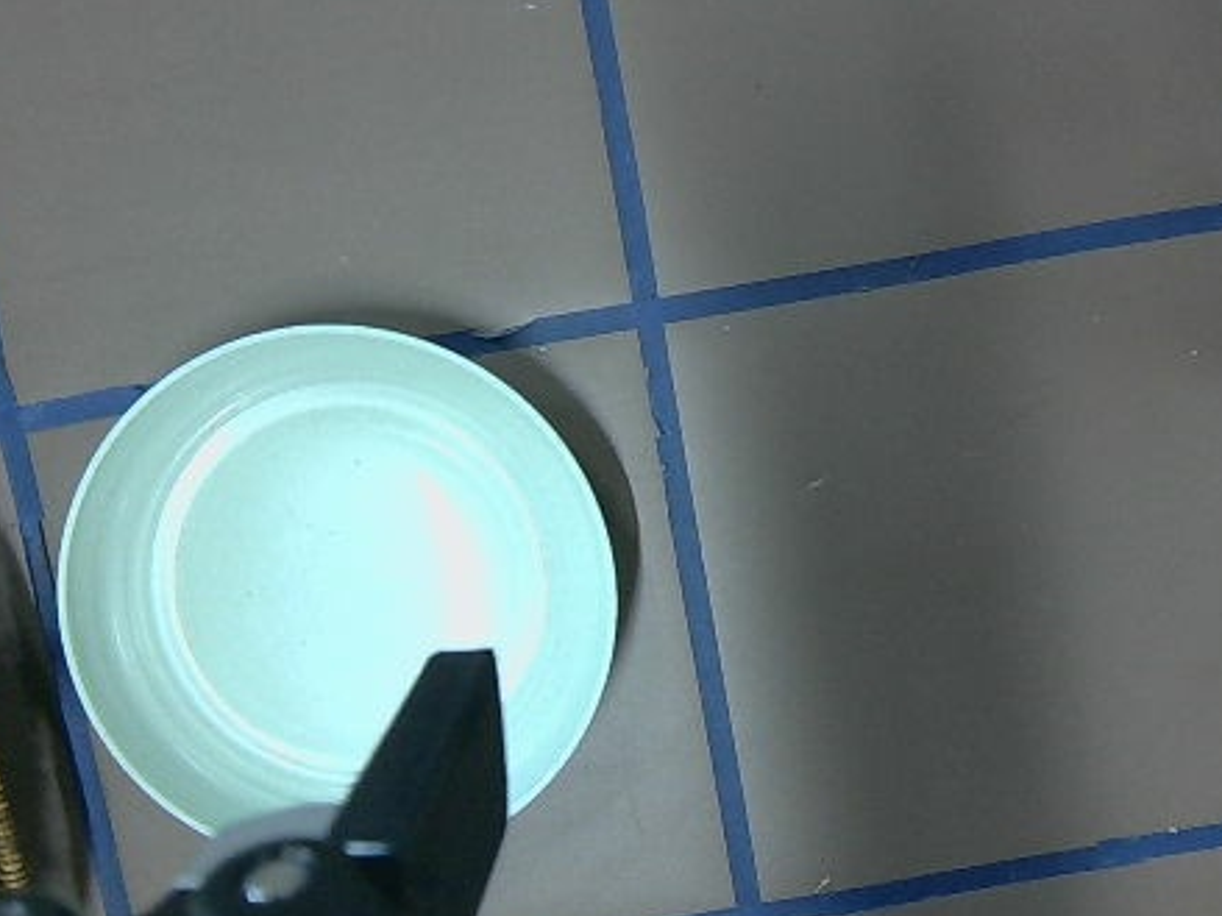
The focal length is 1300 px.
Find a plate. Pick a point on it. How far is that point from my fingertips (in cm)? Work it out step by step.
Where the fingertips would meet: pixel (889, 678), depth: about 15.9 cm
Plate: pixel (324, 508), depth: about 46.0 cm
Forward = object depth - fingertip depth = 46.0 - 15.9 = 30.1 cm
Right of the fingertips: about -17.8 cm
Down from the fingertips: about 1.3 cm
Distance = sqrt(forward^2 + right^2 + down^2) = sqrt(30.1^2 + (-17.8)^2 + 1.3^2) = 35.0 cm
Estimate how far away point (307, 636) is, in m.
0.47
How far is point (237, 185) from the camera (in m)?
0.46
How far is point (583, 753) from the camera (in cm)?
48.0
